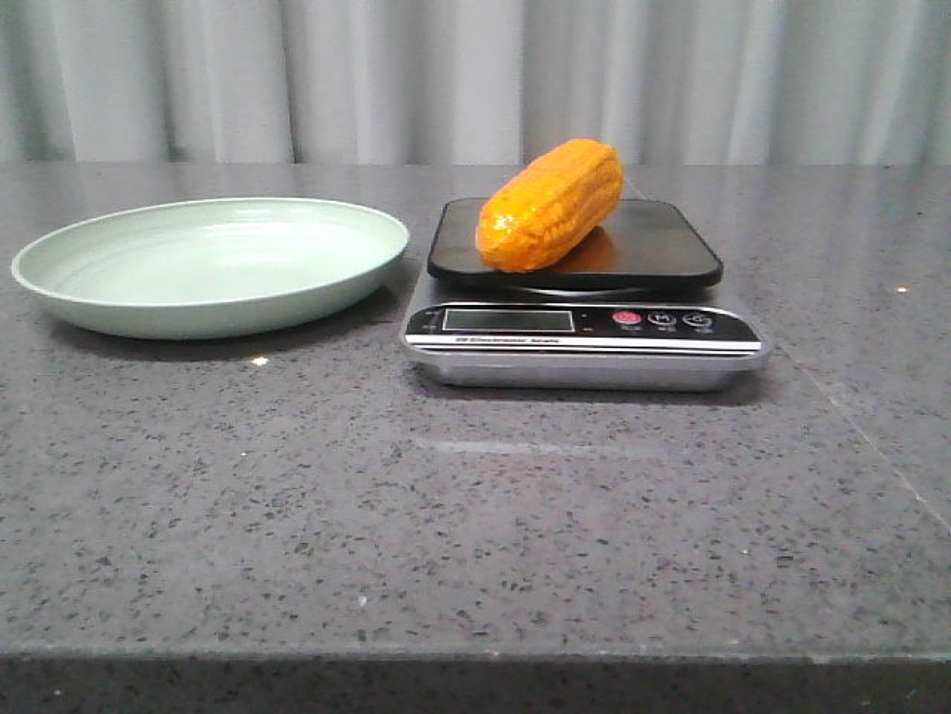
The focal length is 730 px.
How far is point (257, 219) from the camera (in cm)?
48.3
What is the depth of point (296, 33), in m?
0.777
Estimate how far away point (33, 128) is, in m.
0.811
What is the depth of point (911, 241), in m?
0.844
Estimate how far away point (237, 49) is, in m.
0.720
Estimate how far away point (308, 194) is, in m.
0.826
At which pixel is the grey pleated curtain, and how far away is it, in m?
(85, 84), 0.734 m
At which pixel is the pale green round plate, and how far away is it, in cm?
(122, 272), 42.5 cm
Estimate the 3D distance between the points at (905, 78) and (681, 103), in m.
0.216
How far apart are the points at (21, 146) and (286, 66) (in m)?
0.296
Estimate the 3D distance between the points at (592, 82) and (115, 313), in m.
0.612
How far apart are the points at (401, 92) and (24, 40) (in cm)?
41.2
